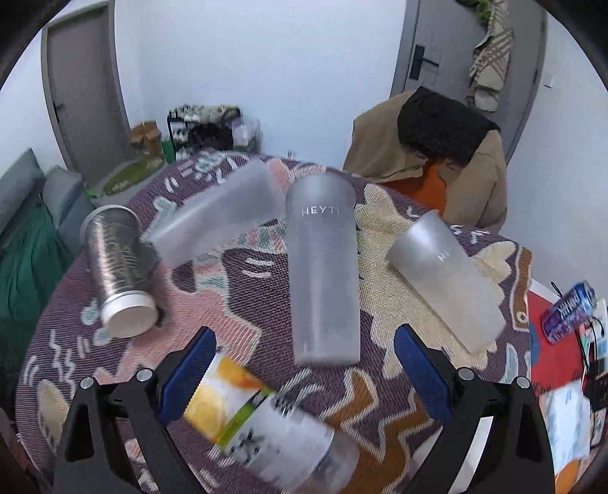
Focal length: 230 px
(1) Along the viewing direction, how far away is the tan coat at (429,152)? Reply in plain English.
Solution: The camera depth at the tan coat at (429,152) is 0.618 m.
(2) Along the viewing direction, how far away is the yellow fruit label at (258,429)? Reply in plain English.
Solution: The camera depth at the yellow fruit label at (258,429) is 0.114 m.
(3) Along the viewing direction, how far away is the surface at (214,364)? Reply in plain English.
Solution: The camera depth at the surface at (214,364) is 0.146 m.
(4) Along the viewing direction, how far away is the surface at (138,125)? Reply in plain English.
Solution: The camera depth at the surface at (138,125) is 1.765 m.
(5) Along the viewing direction, how far away is the surface at (434,411)? Reply in plain English.
Solution: The camera depth at the surface at (434,411) is 0.064 m.
